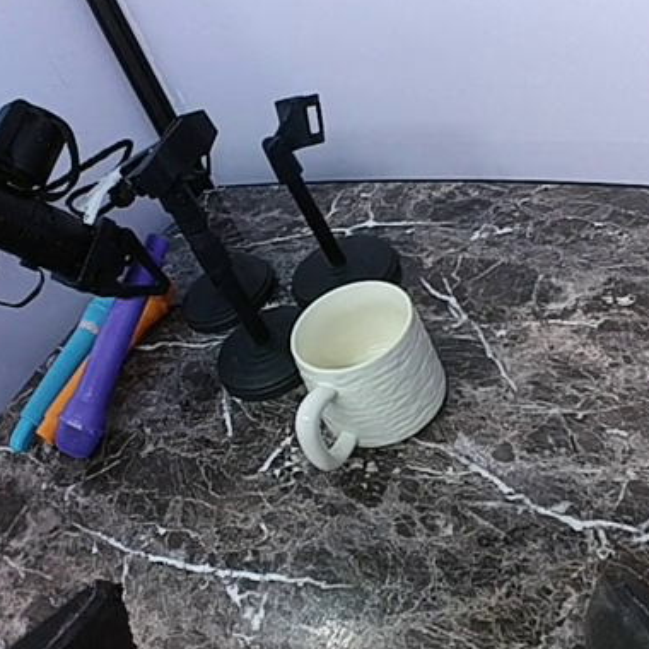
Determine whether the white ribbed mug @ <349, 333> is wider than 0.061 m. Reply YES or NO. YES
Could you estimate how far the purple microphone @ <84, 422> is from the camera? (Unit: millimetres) Approximately 502 mm
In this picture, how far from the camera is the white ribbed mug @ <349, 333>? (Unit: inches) Approximately 17.7 in
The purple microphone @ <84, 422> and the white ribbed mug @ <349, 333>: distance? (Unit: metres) Approximately 0.268 m
